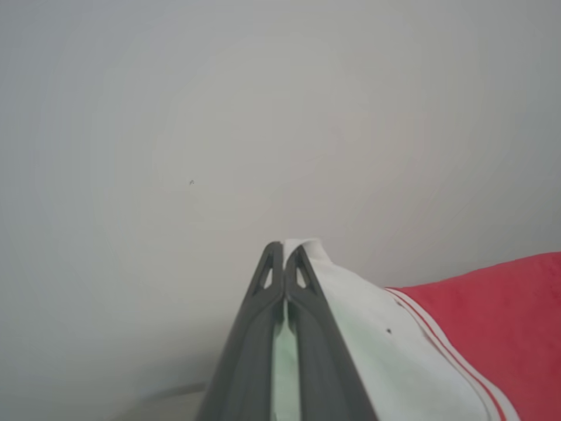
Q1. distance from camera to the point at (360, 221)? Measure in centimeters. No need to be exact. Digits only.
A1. 41

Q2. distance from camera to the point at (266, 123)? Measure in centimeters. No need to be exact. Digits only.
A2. 32

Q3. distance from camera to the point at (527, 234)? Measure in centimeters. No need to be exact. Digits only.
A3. 48

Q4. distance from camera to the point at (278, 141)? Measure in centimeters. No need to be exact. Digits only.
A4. 33

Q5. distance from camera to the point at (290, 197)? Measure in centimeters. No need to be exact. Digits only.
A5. 37

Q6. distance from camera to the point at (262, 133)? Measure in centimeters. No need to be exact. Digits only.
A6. 33

